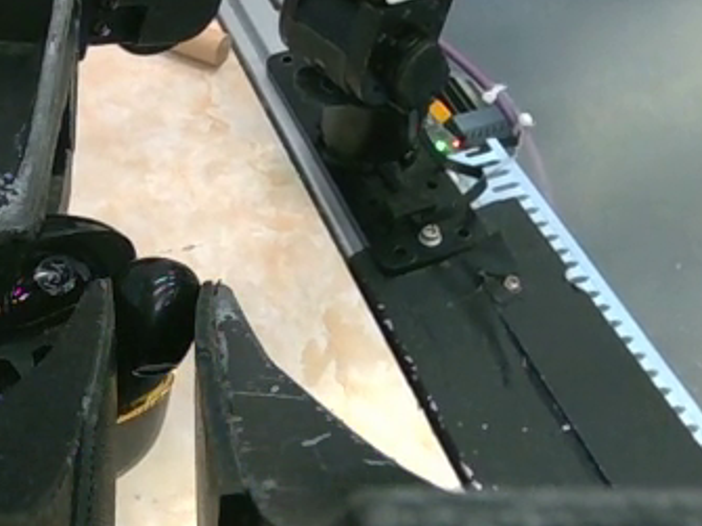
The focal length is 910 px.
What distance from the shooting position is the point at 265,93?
0.637 m

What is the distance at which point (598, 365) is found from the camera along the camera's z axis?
1.731 ft

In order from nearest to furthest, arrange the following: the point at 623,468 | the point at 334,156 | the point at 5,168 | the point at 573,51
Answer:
the point at 5,168 < the point at 623,468 < the point at 334,156 < the point at 573,51

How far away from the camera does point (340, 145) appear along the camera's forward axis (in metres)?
0.577

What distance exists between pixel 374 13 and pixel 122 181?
21.1 cm

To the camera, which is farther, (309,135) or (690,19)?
(690,19)

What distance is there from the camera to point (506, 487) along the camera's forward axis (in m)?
0.037

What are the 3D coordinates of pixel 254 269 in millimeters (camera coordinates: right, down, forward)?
(-60, 4, 550)

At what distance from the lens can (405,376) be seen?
0.523 m

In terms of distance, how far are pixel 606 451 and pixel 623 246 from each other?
5.45 inches

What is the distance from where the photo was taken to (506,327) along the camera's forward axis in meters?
0.538

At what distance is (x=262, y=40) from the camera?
0.669 metres

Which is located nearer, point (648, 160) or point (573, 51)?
point (648, 160)

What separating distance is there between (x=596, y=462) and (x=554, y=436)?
0.022 m

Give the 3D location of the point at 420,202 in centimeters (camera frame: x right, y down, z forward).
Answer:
(3.9, -3.8, 56.9)

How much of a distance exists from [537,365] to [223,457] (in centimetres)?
45.4

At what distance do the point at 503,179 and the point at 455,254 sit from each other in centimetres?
7.2

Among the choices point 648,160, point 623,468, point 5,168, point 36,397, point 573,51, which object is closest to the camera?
point 36,397

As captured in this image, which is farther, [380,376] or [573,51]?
[573,51]

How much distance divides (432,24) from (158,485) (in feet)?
0.924

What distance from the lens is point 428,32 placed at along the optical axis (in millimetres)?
497

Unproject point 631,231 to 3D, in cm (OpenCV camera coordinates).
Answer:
(16.4, -2.0, 59.0)

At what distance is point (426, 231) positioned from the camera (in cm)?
56.1
